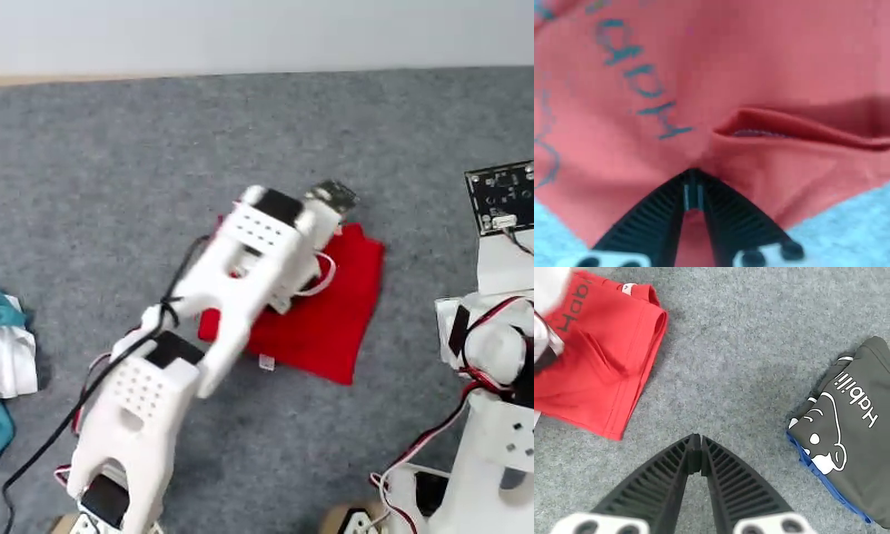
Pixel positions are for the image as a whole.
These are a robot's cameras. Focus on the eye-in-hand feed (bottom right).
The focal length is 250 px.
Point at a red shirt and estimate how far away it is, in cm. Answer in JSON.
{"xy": [595, 373], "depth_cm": 24.4}
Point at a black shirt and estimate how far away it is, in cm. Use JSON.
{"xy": [851, 428], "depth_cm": 27.6}
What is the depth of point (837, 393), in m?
0.278
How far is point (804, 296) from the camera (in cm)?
32.3
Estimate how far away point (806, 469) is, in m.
0.300
